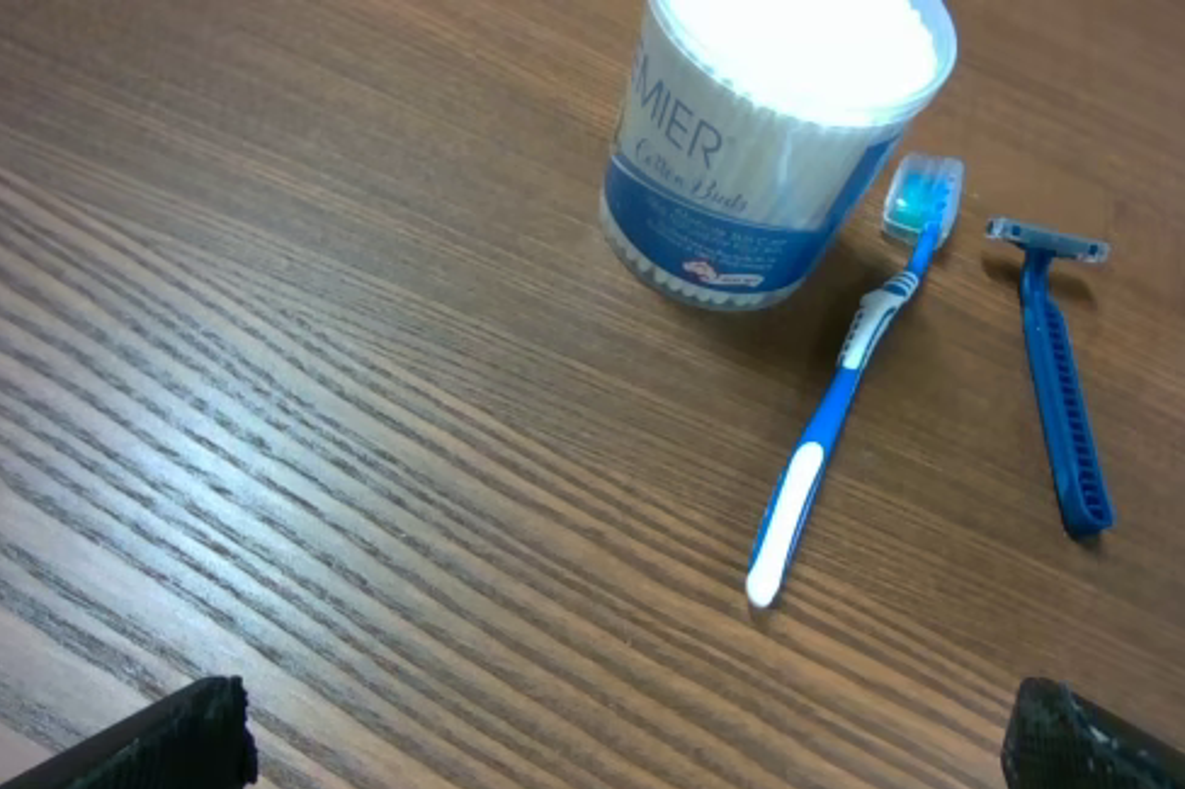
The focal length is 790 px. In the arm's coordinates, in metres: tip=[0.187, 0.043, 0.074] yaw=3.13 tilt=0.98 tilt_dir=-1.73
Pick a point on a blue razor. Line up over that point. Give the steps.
Blue razor: pixel (1045, 243)
Where the gripper would land: (538, 786)
Offset right in the image ≈ 0.163 m
Offset up in the image ≈ 0.175 m
Image right, in the arm's axes = (cos(yaw), sin(yaw)) = (cos(3.13), sin(3.13)) = (-1.000, 0.012)
Image up, in the arm's axes = (-sin(yaw), cos(yaw)) = (-0.012, -1.000)
Move = offset right × image right + offset up × image up = 0.163 × (-1.000, 0.012) + 0.175 × (-0.012, -1.000) = (-0.165, -0.173) m
New position = tip + move = (0.187, 0.043) + (-0.165, -0.173) = (0.022, -0.130) m
Distance to move = √((-0.165)² + (-0.173)²) = 0.239 m
Already lined up (within 0.02 m)? 0.239 ≥ 0.02, so no
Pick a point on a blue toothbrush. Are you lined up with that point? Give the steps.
Blue toothbrush: pixel (926, 185)
Where the gripper would land: (538, 786)
Offset right in the image ≈ 0.125 m
Offset up in the image ≈ 0.199 m
Image right, in the arm's axes = (cos(yaw), sin(yaw)) = (cos(3.13), sin(3.13)) = (-1.000, 0.012)
Image up, in the arm's axes = (-sin(yaw), cos(yaw)) = (-0.012, -1.000)
Move = offset right × image right + offset up × image up = 0.125 × (-1.000, 0.012) + 0.199 × (-0.012, -1.000) = (-0.127, -0.198) m
New position = tip + move = (0.187, 0.043) + (-0.127, -0.198) = (0.060, -0.155) m
Distance to move = √((-0.127)² + (-0.198)²) = 0.235 m
Lined up (within 0.02 m)? 0.235 ≥ 0.02, so no
